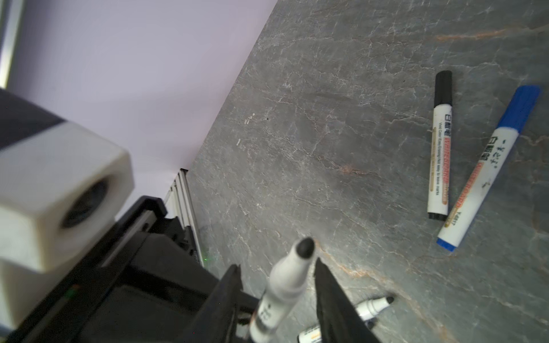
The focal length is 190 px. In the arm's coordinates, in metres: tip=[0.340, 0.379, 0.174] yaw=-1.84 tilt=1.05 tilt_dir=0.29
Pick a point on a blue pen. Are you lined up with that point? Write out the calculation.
Blue pen: at (506, 133)
Where the gripper would land if it went straight down: (378, 256)
Gap right in the picture ≈ 0.116 m
Gap up in the picture ≈ 0.089 m
Picture right, in the arm's axes = (cos(yaw), sin(yaw)) = (cos(-1.84), sin(-1.84)) = (-0.266, -0.964)
Picture up, in the arm's axes = (-sin(yaw), cos(yaw)) = (0.964, -0.266)
Move = gap right × picture right + gap up × picture up = 0.116 × (-0.266, -0.964) + 0.089 × (0.964, -0.266) = (0.055, -0.135) m
Goal = tip + move = (0.340, 0.379) + (0.055, -0.135) = (0.395, 0.244) m
Length of the move = √(0.055² + (-0.135)²) = 0.146 m
Lined up (within 0.02 m)? 0.146 ≥ 0.02, so no
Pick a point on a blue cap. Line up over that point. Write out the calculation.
Blue cap: at (443, 243)
Where the gripper would land if it went straight down: (378, 256)
Gap right in the picture ≈ 0.057 m
Gap up in the picture ≈ 0.013 m
Picture right, in the arm's axes = (cos(yaw), sin(yaw)) = (cos(-1.84), sin(-1.84)) = (-0.266, -0.964)
Picture up, in the arm's axes = (-sin(yaw), cos(yaw)) = (0.964, -0.266)
Move = gap right × picture right + gap up × picture up = 0.057 × (-0.266, -0.964) + 0.013 × (0.964, -0.266) = (-0.003, -0.058) m
Goal = tip + move = (0.340, 0.379) + (-0.003, -0.058) = (0.337, 0.321) m
Length of the move = √((-0.003)² + (-0.058)²) = 0.058 m
Lined up before the move (within 0.02 m)? 0.058 ≥ 0.02, so no
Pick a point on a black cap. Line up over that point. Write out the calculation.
Black cap: at (443, 80)
Where the gripper would land if it went straight down: (378, 256)
Gap right in the picture ≈ 0.091 m
Gap up in the picture ≈ 0.155 m
Picture right, in the arm's axes = (cos(yaw), sin(yaw)) = (cos(-1.84), sin(-1.84)) = (-0.266, -0.964)
Picture up, in the arm's axes = (-sin(yaw), cos(yaw)) = (0.964, -0.266)
Move = gap right × picture right + gap up × picture up = 0.091 × (-0.266, -0.964) + 0.155 × (0.964, -0.266) = (0.125, -0.129) m
Goal = tip + move = (0.340, 0.379) + (0.125, -0.129) = (0.465, 0.250) m
Length of the move = √(0.125² + (-0.129)²) = 0.180 m
Lined up before the move (within 0.02 m)? 0.180 ≥ 0.02, so no
